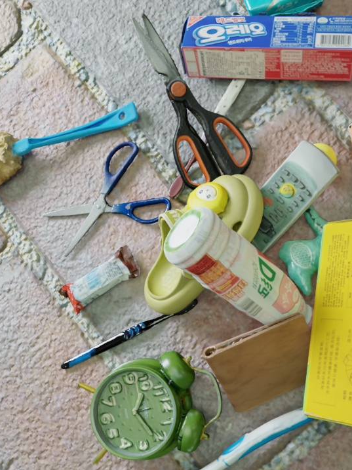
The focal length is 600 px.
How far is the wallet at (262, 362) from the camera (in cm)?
65.8
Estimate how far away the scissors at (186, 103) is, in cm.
73.0
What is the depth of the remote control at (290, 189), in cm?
69.6
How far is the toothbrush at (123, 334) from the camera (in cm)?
72.8
